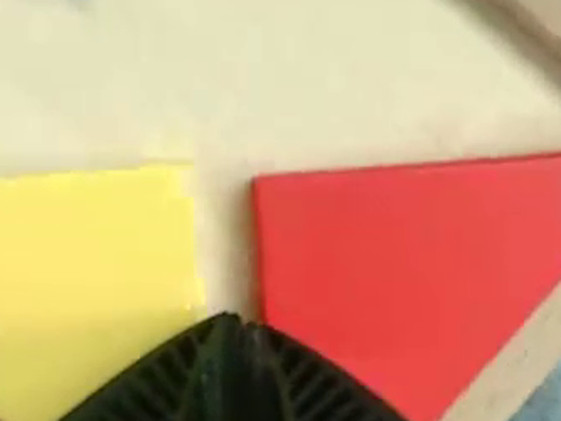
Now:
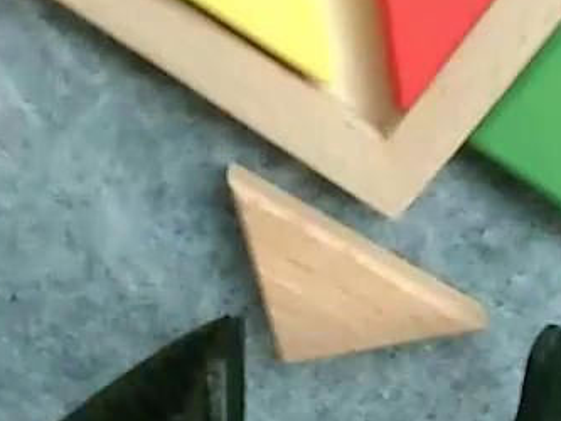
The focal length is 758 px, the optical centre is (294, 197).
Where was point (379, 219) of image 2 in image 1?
out of view
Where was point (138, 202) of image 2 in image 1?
out of view
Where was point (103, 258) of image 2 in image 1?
out of view
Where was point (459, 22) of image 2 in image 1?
out of view
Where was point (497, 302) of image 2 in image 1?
out of view
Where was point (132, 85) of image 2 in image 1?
out of view
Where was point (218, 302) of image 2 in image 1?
out of view
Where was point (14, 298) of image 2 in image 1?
out of view
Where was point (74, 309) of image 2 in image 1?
out of view
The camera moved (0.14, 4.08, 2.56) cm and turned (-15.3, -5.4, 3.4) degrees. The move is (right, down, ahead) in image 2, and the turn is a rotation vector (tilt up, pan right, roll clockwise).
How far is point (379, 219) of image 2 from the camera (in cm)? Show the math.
Match in image 1: out of view, so can't triangulate
Depth by eye ~ 12.5 cm
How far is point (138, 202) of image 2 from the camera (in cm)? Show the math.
Match in image 1: out of view, so can't triangulate
Depth by eye ~ 12.4 cm
